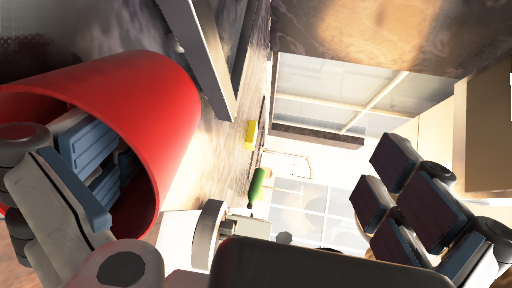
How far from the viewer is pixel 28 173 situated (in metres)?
0.068

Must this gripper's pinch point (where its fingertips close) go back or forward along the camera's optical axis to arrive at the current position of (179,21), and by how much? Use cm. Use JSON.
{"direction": "forward", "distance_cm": 5.0}

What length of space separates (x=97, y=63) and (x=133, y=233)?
0.234 ft

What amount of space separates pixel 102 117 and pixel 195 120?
0.069 m

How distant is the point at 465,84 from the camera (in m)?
1.064

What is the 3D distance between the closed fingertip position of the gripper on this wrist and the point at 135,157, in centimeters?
6.4

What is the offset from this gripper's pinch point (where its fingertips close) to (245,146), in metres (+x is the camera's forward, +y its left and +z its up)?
(0.922, 0.044, -0.009)

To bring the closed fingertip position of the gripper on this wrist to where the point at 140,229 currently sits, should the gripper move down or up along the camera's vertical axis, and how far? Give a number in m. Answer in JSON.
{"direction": "down", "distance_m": 0.034}

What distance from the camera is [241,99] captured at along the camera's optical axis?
747 mm

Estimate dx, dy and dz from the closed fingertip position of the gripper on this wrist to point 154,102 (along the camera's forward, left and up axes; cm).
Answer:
(-4.0, 4.4, 1.7)

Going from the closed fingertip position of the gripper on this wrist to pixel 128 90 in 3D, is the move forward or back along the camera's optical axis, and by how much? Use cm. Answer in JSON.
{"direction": "back", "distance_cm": 4.8}

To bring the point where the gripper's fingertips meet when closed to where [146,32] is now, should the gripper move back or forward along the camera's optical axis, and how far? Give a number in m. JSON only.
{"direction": "forward", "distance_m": 0.056}

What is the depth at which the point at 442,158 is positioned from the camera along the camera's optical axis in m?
1.370

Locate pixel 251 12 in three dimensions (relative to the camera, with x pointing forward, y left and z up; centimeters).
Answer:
(45.8, 0.8, 22.0)

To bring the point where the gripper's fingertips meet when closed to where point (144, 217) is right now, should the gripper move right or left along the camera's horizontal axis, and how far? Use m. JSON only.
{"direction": "left", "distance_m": 0.051}

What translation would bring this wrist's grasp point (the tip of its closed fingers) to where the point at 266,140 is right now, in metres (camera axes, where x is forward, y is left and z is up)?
(3.071, -0.121, 0.042)

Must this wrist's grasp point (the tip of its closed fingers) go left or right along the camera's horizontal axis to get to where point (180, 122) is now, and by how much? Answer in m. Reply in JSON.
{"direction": "left", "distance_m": 0.037}

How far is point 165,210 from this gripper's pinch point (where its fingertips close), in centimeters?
20.9

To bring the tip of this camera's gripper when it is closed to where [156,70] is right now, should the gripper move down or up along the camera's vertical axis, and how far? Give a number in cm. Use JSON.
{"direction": "up", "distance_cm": 3.5}

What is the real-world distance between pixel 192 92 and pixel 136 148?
0.226 ft
